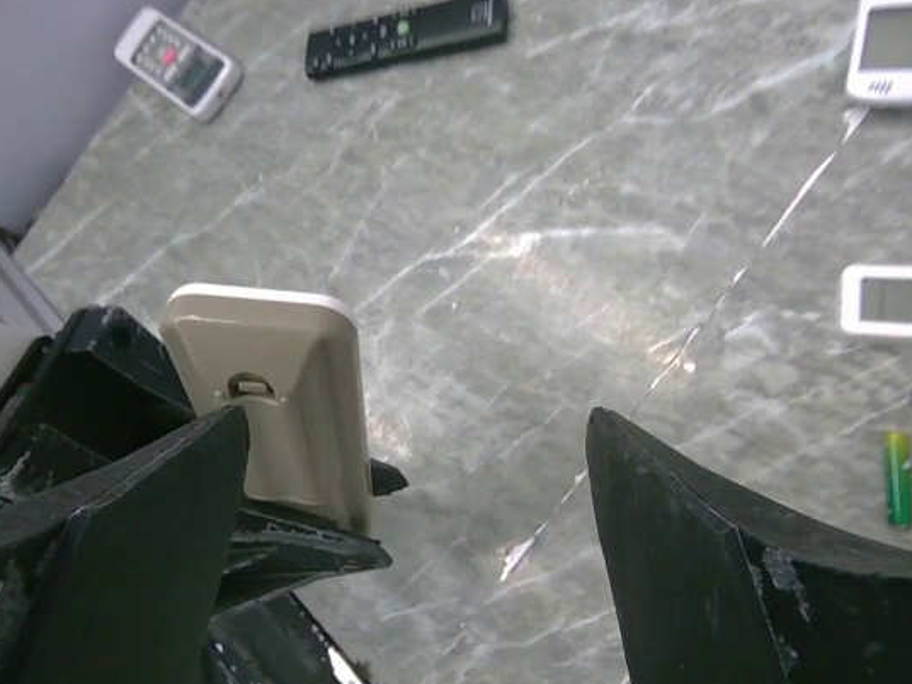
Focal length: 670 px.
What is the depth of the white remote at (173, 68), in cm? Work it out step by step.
True size: about 5.4 cm
Opposite edges: (158, 90), (197, 36)
Size in the image = sqrt((197 - 158)^2 + (90 - 36)^2) = 67 px
Distance = focal length * true size / size in the image = 670 * 5.4 / 67 = 54.0 cm
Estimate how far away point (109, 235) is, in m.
0.550
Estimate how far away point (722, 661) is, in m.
0.077
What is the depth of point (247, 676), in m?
0.415
